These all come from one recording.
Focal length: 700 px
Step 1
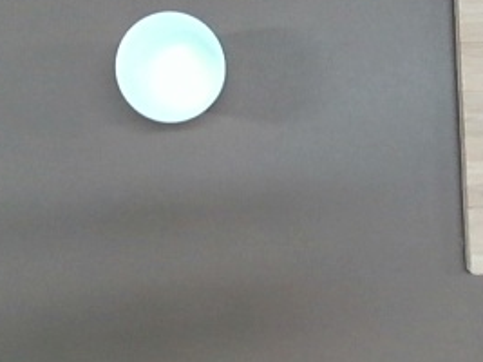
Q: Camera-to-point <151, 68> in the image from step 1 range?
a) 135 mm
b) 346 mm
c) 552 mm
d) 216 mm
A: c
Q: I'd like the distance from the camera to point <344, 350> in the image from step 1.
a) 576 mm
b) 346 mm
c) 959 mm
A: a
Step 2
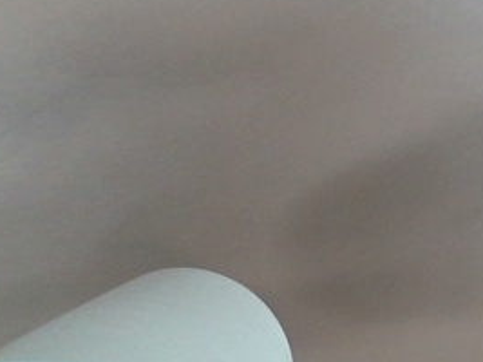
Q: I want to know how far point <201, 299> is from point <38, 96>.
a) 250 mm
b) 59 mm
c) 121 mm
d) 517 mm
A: c
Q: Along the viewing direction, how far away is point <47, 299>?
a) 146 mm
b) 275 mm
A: b
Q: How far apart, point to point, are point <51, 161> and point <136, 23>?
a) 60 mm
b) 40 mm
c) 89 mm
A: a
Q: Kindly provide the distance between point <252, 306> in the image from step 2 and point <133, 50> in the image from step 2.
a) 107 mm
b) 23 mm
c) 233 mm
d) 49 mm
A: a
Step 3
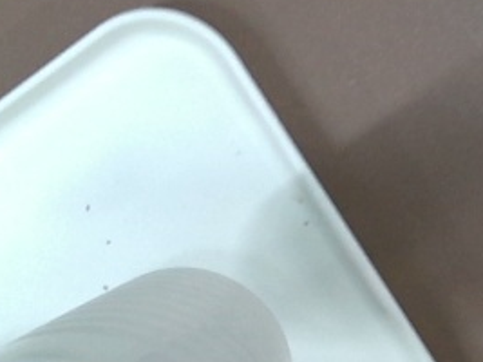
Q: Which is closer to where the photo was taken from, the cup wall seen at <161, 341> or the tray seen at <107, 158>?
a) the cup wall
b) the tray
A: a
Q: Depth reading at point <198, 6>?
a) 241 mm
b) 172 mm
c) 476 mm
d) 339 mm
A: a
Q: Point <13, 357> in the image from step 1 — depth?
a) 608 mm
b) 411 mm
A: a
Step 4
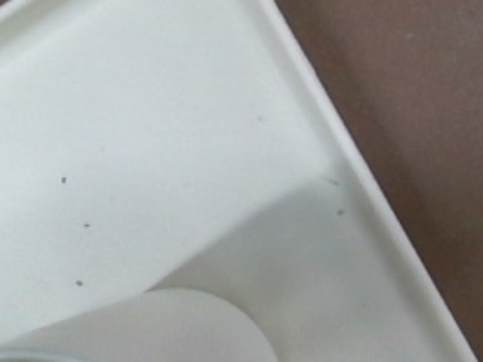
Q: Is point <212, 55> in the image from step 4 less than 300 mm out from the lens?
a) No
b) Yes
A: b
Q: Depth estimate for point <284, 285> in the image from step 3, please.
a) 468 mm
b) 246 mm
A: b
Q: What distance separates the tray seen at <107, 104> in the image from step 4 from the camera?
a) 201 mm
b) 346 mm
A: a
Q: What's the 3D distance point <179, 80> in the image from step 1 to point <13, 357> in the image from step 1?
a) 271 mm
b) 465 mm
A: a
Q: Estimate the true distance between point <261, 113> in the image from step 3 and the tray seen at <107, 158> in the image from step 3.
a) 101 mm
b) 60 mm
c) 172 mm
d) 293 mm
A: b
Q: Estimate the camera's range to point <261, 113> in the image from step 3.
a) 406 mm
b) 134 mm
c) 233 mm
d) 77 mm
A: c
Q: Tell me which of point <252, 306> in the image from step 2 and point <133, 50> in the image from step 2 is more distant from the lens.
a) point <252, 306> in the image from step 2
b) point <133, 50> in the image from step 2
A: b
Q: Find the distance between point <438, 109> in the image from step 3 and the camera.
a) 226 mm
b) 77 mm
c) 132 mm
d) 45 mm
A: a
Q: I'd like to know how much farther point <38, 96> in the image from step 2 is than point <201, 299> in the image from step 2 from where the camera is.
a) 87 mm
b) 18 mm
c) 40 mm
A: a
